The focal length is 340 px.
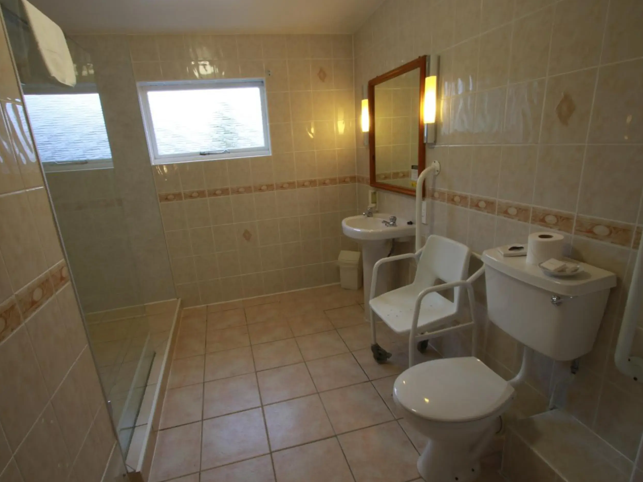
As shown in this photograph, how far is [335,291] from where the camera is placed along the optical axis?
3223mm

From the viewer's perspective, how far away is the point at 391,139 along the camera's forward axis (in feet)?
7.98

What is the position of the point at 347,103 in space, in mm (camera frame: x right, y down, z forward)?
(221, -1208, 2976)

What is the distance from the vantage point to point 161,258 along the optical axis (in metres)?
2.90

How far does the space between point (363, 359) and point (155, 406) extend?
125cm

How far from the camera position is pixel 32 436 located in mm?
817

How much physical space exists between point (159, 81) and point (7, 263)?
224 cm

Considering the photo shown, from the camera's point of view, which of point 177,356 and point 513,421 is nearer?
point 513,421

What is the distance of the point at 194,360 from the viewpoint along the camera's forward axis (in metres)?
2.29

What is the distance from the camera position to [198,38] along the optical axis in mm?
2566

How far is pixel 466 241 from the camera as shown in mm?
1816

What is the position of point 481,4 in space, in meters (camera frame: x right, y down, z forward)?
(0.70, -1.04, 1.51)

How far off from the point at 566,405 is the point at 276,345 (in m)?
1.68

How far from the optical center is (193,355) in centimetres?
236

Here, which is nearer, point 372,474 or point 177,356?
point 372,474

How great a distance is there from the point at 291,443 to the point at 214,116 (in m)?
2.51

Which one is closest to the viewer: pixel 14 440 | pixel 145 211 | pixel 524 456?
pixel 14 440

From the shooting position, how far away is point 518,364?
5.21 feet

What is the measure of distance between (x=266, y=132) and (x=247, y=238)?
954 millimetres

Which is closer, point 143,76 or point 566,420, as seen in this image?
point 566,420

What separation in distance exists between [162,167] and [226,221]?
2.19ft

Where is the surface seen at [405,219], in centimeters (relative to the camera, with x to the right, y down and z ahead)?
(60, -16, 243)

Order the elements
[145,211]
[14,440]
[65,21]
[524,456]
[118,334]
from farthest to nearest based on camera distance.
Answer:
[145,211] > [65,21] > [118,334] > [524,456] > [14,440]
